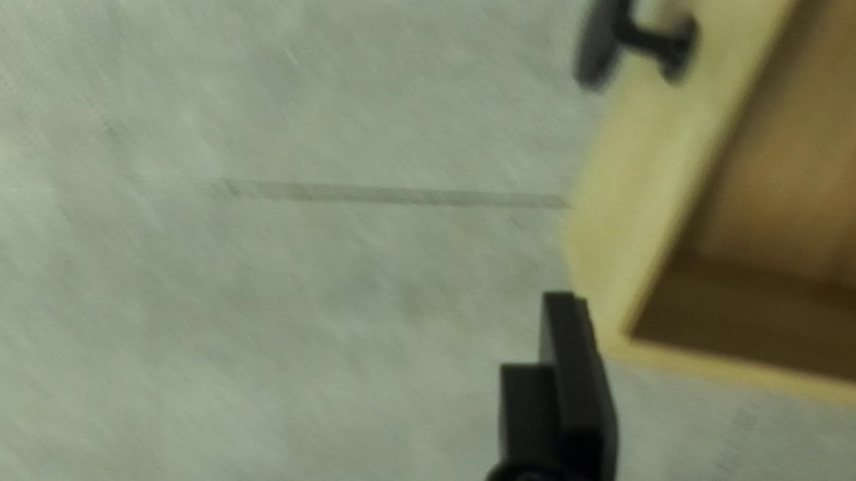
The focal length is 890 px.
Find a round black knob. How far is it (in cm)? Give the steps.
Position in the image: (611, 35)
Endpoints: (586, 23), (691, 53)
Span in pixels = √((691 - 586)² + (53 - 23)²) = 109 px
True span ≈ 2.8 cm
Distance from the camera = focal length · true span / span in pixels = 890 · 2.8 / 109 = 22.9 cm
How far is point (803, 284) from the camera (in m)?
0.302
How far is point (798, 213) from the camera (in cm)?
29.4
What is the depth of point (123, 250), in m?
0.381
